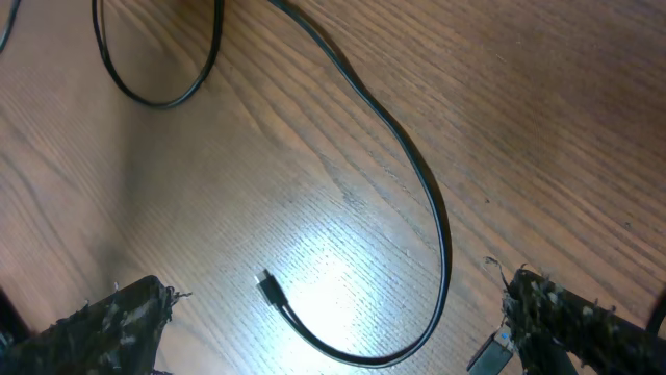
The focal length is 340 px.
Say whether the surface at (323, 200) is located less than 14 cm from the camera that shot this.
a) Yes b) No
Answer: b
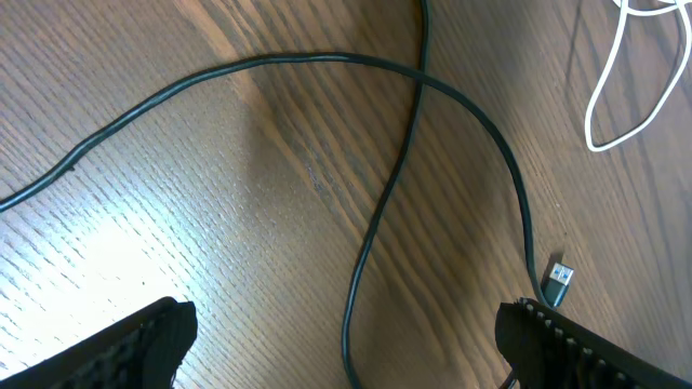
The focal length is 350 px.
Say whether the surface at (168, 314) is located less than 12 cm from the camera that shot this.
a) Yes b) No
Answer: a
